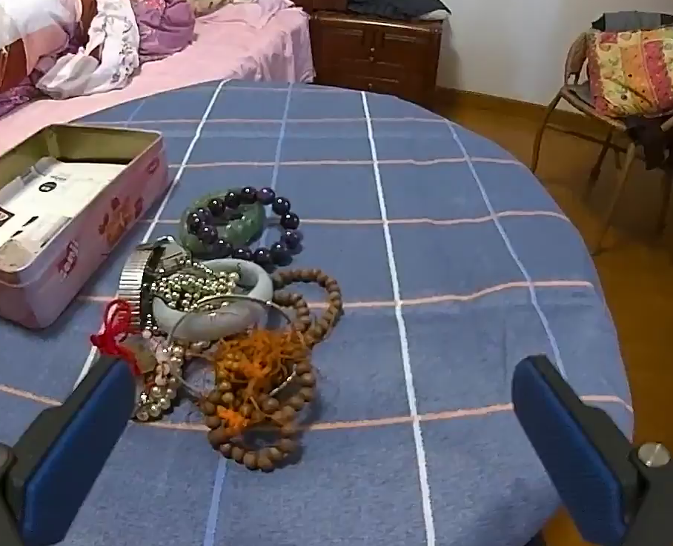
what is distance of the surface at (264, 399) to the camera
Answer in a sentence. From the viewpoint of this photo, the surface at (264, 399) is 20.1 centimetres away.
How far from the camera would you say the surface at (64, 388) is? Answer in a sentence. The range from the camera to the surface at (64, 388) is 21.9 centimetres.
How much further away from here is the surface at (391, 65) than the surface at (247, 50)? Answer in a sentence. Depth-wise, the surface at (391, 65) exceeds the surface at (247, 50) by 42.9 centimetres.
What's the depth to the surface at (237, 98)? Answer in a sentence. Relative to the camera, the surface at (237, 98) sits at a depth of 51.6 centimetres.
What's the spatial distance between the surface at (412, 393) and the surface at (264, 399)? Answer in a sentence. The vector from the surface at (412, 393) to the surface at (264, 399) has a length of 8.0 centimetres.
